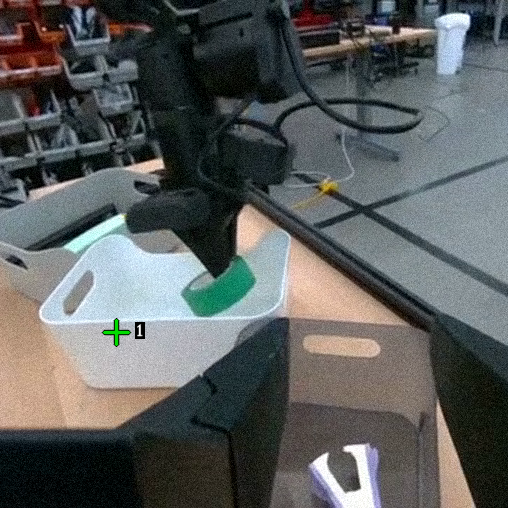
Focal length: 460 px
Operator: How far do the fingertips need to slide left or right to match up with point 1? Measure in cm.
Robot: Left: 16.4 cm
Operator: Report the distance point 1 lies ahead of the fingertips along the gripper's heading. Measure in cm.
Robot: 21.1 cm
